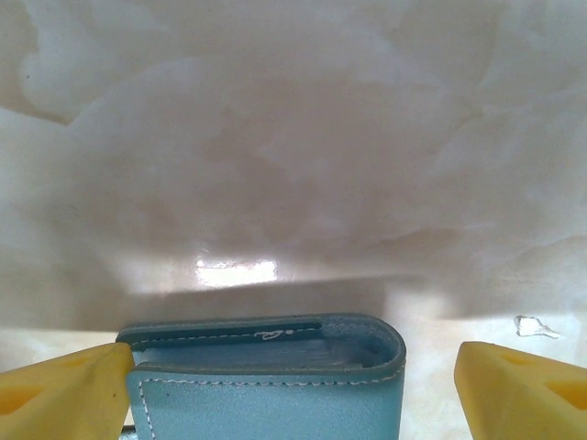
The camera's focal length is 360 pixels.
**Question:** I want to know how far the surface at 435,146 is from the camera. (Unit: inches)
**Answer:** 3.4in

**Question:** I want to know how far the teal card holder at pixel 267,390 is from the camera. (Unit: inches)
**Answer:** 3.4in

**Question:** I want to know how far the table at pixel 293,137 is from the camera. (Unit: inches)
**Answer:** 3.3in

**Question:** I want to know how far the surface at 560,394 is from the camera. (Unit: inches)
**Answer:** 2.8in

